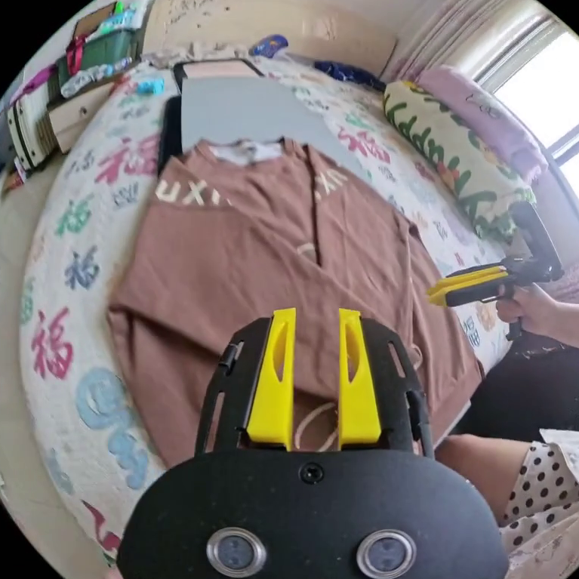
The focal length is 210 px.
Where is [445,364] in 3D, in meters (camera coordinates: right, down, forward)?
(0.342, 0.162, 0.367)

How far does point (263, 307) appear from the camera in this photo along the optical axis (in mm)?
334

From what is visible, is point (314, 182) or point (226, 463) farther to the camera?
point (314, 182)

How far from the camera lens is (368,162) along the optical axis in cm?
59.8

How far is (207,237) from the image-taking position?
35.7 centimetres

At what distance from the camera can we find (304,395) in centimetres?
27.8

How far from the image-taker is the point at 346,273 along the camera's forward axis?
390 mm

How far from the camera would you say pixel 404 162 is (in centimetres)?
71.8

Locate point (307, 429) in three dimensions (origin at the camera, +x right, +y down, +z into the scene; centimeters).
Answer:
(2.1, 19.4, 25.5)

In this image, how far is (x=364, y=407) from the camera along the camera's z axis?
0.209 feet

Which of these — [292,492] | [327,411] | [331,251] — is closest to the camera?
[292,492]

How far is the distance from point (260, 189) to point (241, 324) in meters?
0.284

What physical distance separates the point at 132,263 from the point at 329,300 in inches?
13.48

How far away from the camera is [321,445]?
0.815 feet

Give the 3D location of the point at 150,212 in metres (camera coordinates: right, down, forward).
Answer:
(-0.268, -0.149, 0.349)

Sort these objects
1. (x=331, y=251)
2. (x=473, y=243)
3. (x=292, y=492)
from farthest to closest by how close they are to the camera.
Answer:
(x=473, y=243)
(x=331, y=251)
(x=292, y=492)

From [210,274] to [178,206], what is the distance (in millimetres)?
162

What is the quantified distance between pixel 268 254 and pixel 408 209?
0.475 meters

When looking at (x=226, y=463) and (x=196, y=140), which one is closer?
(x=226, y=463)

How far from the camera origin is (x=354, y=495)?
0.035 m

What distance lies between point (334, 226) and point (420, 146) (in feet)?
3.077

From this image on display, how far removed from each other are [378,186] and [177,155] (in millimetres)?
551

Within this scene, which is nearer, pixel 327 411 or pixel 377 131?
pixel 327 411
